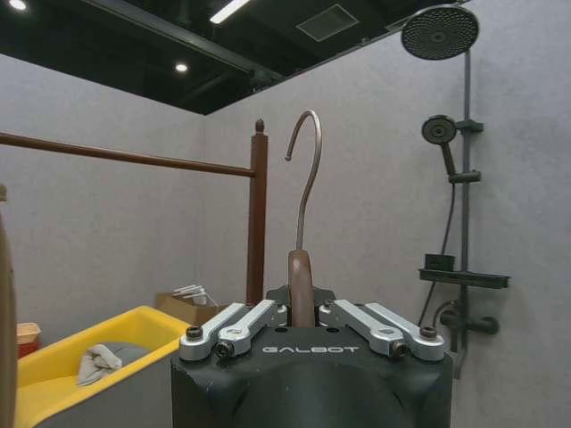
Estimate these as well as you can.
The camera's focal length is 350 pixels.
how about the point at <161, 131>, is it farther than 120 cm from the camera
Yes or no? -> yes
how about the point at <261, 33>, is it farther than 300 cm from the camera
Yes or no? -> yes
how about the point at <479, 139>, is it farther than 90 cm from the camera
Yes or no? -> yes
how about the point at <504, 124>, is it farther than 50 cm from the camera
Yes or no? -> yes
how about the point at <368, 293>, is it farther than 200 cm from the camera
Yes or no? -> no
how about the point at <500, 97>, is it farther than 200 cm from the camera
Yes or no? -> no
